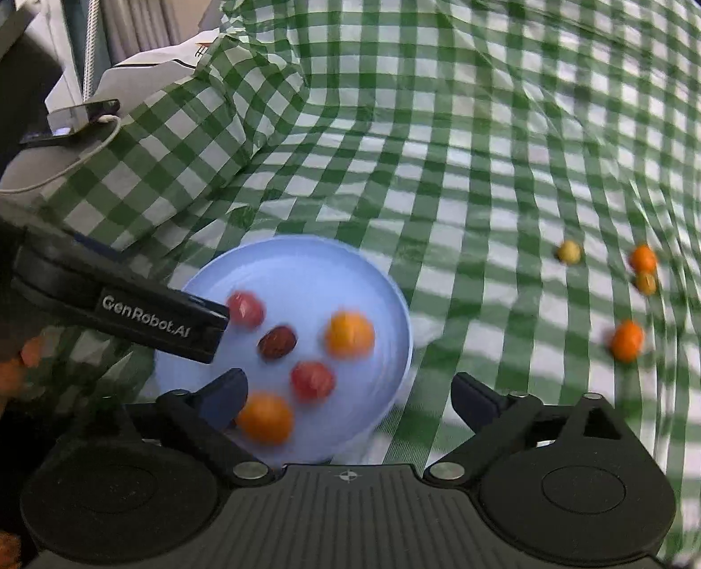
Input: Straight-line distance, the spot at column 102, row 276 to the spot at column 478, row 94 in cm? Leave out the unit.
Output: 52.7
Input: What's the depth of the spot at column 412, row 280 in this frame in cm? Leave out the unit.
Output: 29.9
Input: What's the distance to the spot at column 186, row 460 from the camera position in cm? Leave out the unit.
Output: 5.5
